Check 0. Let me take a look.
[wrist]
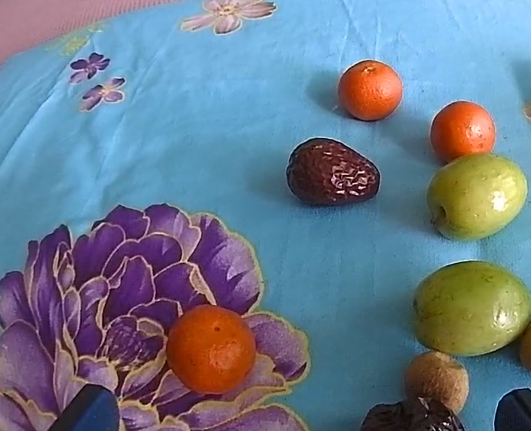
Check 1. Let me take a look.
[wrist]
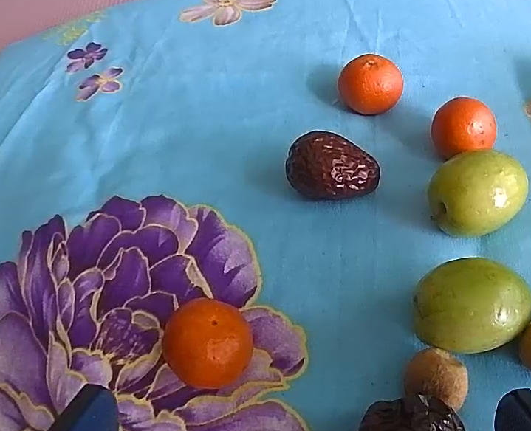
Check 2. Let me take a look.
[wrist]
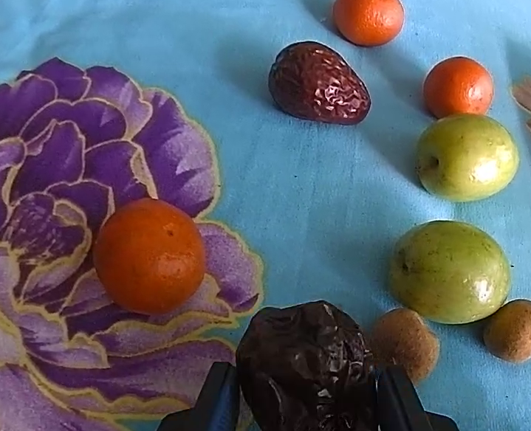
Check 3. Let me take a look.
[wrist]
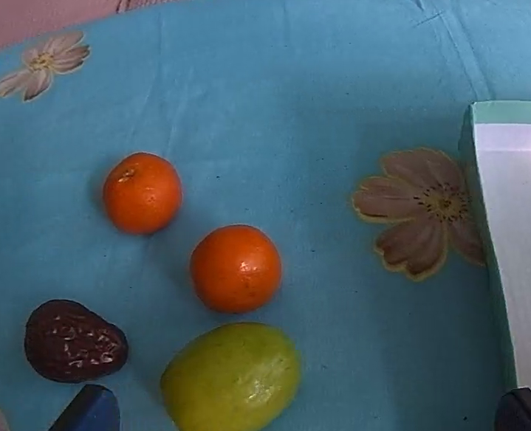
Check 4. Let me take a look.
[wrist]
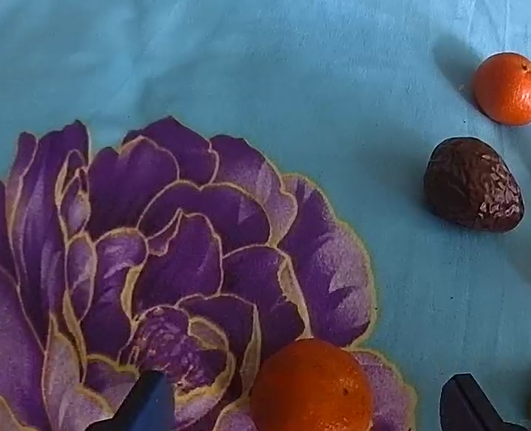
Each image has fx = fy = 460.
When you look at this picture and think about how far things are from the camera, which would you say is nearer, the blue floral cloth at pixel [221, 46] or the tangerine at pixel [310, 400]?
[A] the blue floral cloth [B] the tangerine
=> B
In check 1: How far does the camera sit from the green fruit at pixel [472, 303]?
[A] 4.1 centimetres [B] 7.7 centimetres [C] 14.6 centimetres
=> C
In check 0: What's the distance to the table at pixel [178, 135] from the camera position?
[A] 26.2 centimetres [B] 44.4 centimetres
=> A
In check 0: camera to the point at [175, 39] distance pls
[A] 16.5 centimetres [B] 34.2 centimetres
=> B
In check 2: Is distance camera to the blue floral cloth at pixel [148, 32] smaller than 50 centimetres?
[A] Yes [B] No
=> A
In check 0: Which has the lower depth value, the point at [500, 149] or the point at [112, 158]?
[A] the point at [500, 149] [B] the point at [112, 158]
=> A
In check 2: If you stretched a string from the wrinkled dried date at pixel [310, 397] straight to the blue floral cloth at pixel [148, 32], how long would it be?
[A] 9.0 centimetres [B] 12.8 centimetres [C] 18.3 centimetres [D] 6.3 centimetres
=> C
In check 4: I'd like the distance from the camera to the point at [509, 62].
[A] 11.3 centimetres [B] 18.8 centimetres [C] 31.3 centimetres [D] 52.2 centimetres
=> B
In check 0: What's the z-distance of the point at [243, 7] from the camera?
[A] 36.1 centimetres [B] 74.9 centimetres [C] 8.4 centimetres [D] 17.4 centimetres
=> A
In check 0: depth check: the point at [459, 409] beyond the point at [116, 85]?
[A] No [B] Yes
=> A
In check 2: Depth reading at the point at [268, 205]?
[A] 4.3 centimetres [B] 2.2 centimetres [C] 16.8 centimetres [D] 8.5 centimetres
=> C
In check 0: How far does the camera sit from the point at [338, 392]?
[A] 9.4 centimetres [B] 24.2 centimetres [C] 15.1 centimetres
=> C
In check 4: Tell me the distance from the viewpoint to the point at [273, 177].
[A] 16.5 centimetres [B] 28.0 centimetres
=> A
